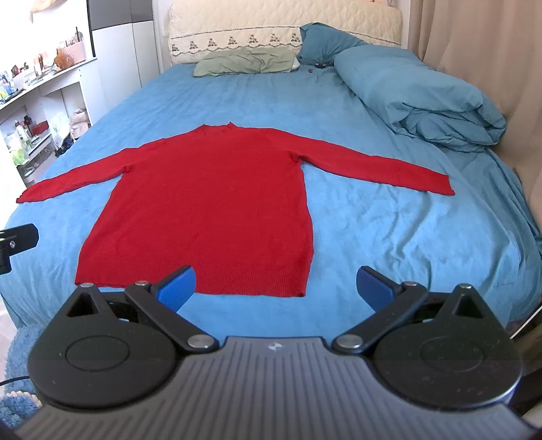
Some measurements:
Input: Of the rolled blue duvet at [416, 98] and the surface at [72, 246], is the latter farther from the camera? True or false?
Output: false
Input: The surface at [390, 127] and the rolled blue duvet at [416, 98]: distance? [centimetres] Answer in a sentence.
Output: distance from the surface at [390, 127] to the rolled blue duvet at [416, 98] is roughly 13.1 cm
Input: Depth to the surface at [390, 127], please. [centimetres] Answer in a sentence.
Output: The estimated depth of the surface at [390, 127] from the camera is 70.0 cm.
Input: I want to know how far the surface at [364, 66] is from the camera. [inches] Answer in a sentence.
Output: From the viewpoint of this photo, the surface at [364, 66] is 34.6 in away.
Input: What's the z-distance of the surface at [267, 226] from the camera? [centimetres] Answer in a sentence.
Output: Relative to the camera, the surface at [267, 226] sits at a depth of 43.7 cm.
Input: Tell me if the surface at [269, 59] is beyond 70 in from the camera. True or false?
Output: false
